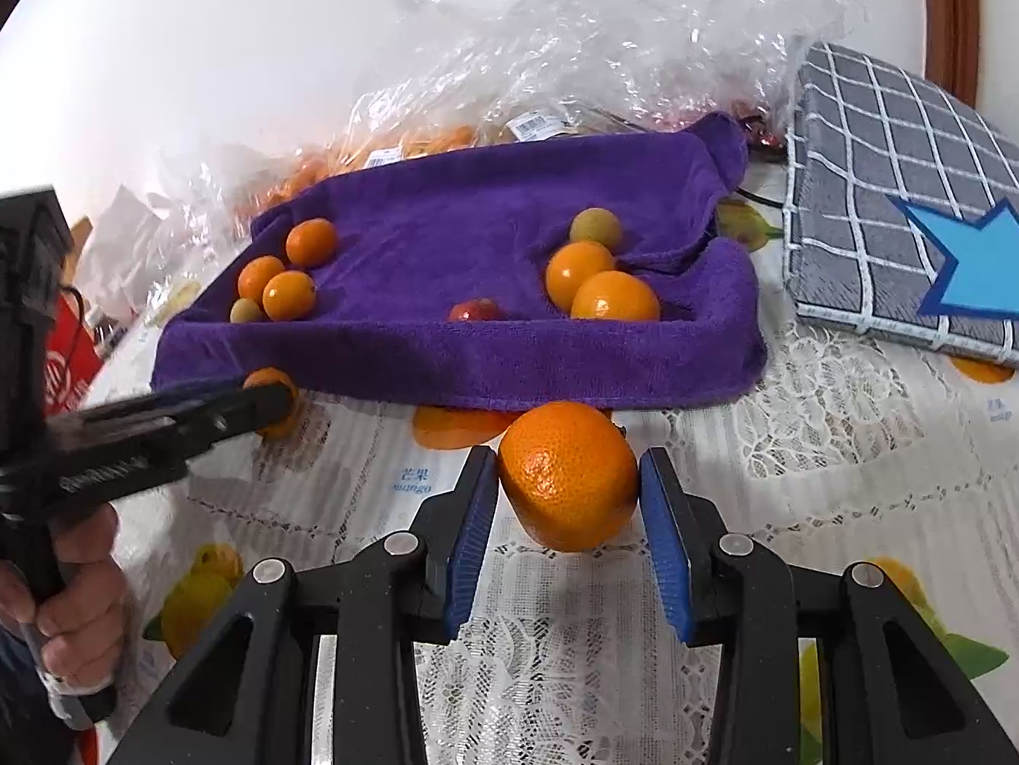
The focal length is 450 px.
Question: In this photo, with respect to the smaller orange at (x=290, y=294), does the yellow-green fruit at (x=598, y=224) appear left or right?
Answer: right

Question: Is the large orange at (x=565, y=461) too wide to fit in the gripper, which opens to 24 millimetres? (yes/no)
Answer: Yes.

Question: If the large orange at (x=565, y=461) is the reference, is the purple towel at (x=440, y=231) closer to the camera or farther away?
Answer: farther

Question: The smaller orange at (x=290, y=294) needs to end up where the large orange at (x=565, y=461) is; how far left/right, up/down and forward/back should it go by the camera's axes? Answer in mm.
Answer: right by 167, down by 59, back by 124

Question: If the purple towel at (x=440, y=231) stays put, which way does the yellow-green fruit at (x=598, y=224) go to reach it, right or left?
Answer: left

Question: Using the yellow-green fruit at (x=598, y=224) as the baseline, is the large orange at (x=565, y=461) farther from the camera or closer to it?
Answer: closer

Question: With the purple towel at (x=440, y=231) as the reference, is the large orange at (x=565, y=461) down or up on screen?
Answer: down

